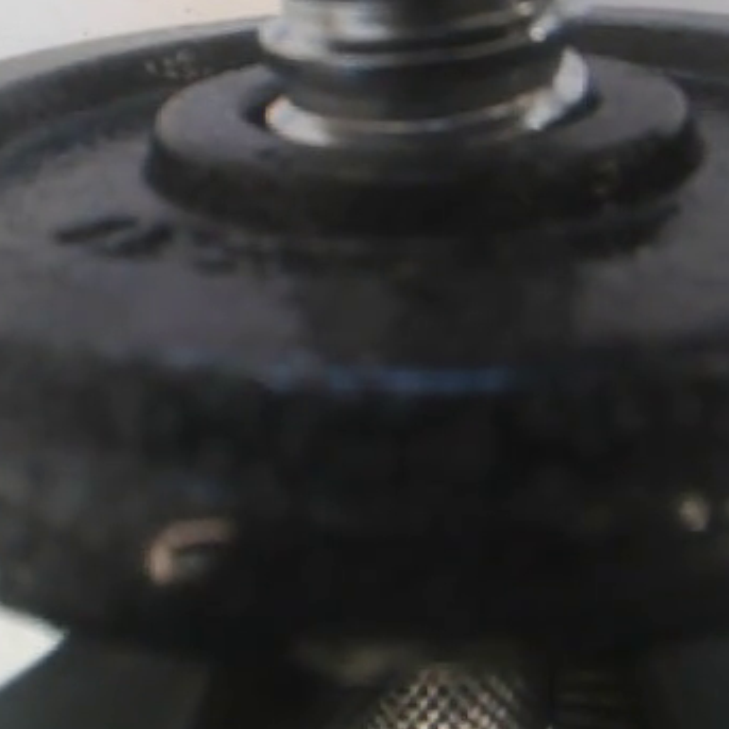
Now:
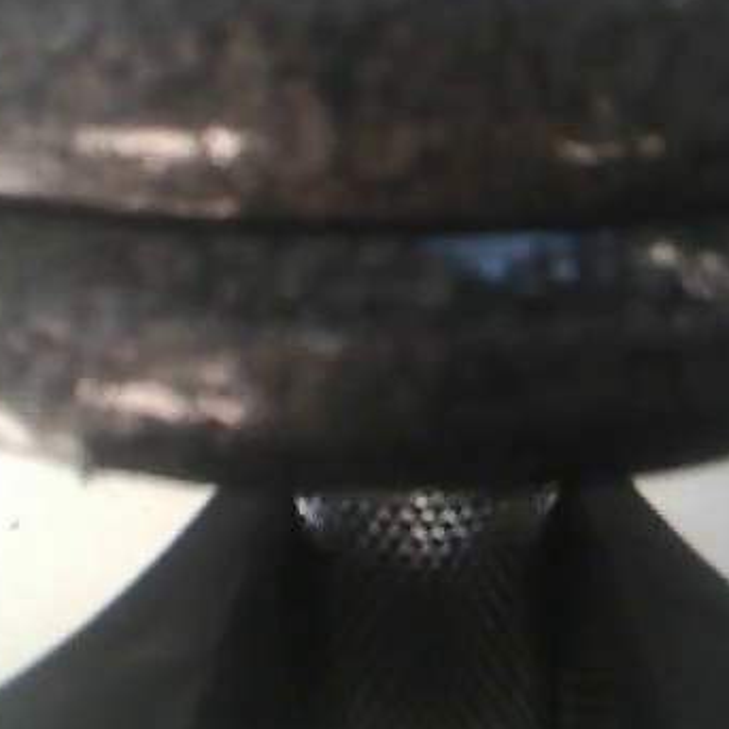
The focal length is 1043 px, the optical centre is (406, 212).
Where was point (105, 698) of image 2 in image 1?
on the gripper
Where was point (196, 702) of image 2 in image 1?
on the gripper
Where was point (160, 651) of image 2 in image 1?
on the gripper
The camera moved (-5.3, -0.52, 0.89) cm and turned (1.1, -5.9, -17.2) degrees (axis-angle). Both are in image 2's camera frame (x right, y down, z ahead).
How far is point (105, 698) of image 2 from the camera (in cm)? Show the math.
Match in image 1: it moves with the camera, so can't triangulate
Estimated depth ≈ 6.6 cm
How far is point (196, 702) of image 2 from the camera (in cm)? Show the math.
Match in image 1: it moves with the camera, so can't triangulate
Estimated depth ≈ 6.5 cm
